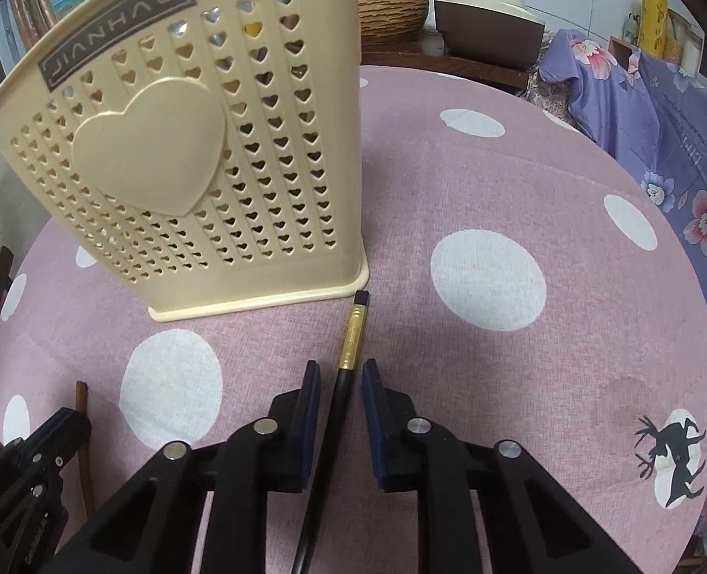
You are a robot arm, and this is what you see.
[request] Is the spot at <327, 367> less than 2.2 in from the camera?
[reply] Nope.
[request] Relative to the camera, is the spot at <446, 55> farther off than the spot at <530, 152>?
[reply] Yep.
[request] Which of the spot at <196, 303> and the spot at <310, 388> is the camera farther from? Reply in plain English.
[reply] The spot at <196, 303> is farther.
[request] From where this photo was taken, how far away is the spot at <356, 80>? Reply in plain English.
[reply] I'd say 2.7 in.
[request] Find the depth of the spot at <540, 154>. Reply in plain English.
[reply] The depth is 9.0 in.
[request] I need the actual distance from the spot at <356, 80> to the spot at <446, 55>, not the on-screen one. Reply in plain English.
[reply] They're about 23.4 in apart.
